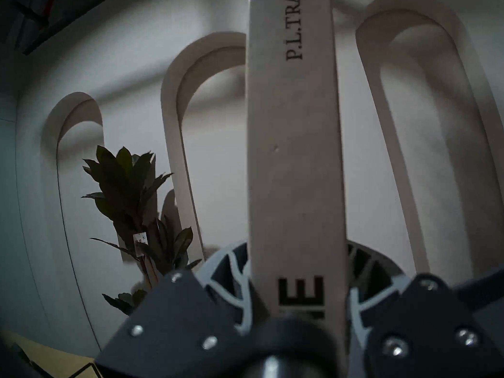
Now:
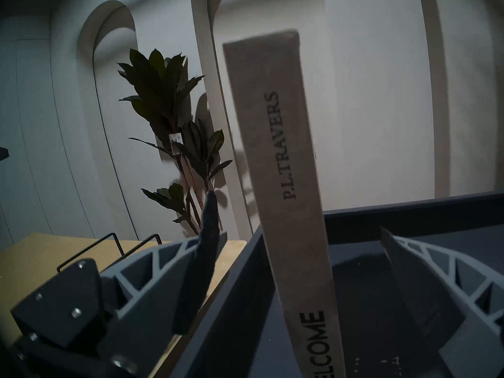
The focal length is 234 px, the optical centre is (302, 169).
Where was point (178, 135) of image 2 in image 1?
[143, 235]
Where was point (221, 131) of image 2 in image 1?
[189, 229]
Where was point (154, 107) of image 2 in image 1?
[118, 206]
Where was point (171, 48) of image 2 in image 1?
[139, 146]
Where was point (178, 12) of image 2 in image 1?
[148, 110]
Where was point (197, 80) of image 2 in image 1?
[165, 177]
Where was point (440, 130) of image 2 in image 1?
[407, 205]
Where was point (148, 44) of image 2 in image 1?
[116, 141]
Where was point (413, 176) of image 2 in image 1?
[393, 256]
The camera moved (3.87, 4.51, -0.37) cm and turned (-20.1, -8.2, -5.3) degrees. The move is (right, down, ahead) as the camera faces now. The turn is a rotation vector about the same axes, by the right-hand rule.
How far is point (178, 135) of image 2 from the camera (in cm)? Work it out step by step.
Match in image 1: (143, 235)
Lens distortion: too large to triangulate
Depth by eye ≈ 137.1 cm
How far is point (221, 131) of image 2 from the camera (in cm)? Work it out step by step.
Match in image 1: (189, 229)
Lens distortion: small
With the camera's turn undone = (189, 229) rotated by (20.1, 8.2, 5.3) degrees = (229, 136)
Parallax in x = 229 - 221 = 8 px, too small to triangulate
Depth by eye ≈ 137.7 cm
